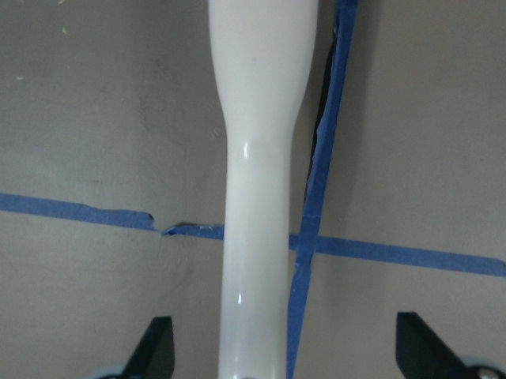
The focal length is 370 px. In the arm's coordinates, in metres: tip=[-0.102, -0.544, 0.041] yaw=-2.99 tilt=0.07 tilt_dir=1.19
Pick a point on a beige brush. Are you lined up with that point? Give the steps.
Beige brush: at (262, 158)
Where the gripper would land: (282, 322)
Error right in the picture ≈ -0.007 m
Error up in the picture ≈ 0.074 m
Picture right, in the arm's axes = (cos(yaw), sin(yaw)) = (cos(-2.99), sin(-2.99)) = (-0.989, -0.151)
Picture up, in the arm's axes = (-sin(yaw), cos(yaw)) = (0.151, -0.989)
Move = error right × picture right + error up × picture up = -0.007 × (-0.989, -0.151) + 0.074 × (0.151, -0.989) = (0.018, -0.072) m
New position = tip + move = (-0.102, -0.544) + (0.018, -0.072) = (-0.084, -0.616) m
Distance to move = √(0.018² + (-0.072)²) = 0.074 m
Lined up (within 0.02 m)? 0.074 ≥ 0.02, so no
